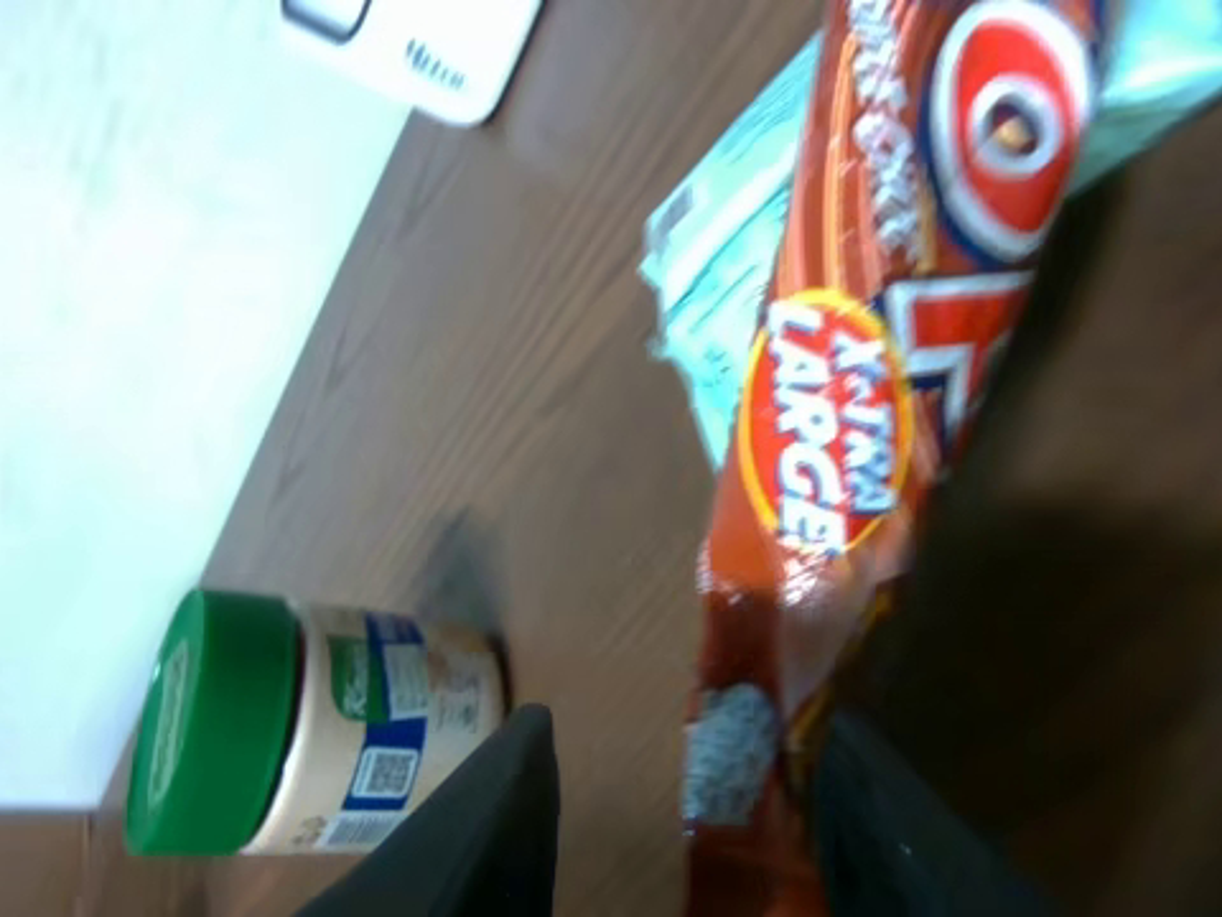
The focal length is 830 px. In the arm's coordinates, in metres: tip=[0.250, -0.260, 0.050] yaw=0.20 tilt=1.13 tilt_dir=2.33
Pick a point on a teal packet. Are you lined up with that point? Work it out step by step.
Teal packet: at (1190, 47)
Where the gripper would land, going straight down: (740, 757)
Error right in the picture ≈ 0.062 m
Error up in the picture ≈ 0.093 m
Picture right, in the arm's axes = (cos(yaw), sin(yaw)) = (cos(0.20), sin(0.20)) = (0.980, 0.199)
Picture up, in the arm's axes = (-sin(yaw), cos(yaw)) = (-0.199, 0.980)
Move = error right · picture right + error up · picture up = 0.062 · (0.980, 0.199) + 0.093 · (-0.199, 0.980) = (0.042, 0.103) m
Target = tip + move = (0.250, -0.260) + (0.042, 0.103) = (0.292, -0.157) m
Length of the move = √(0.042² + 0.103²) = 0.111 m
Lined up (within 0.02 m)? 0.111 ≥ 0.02, so no
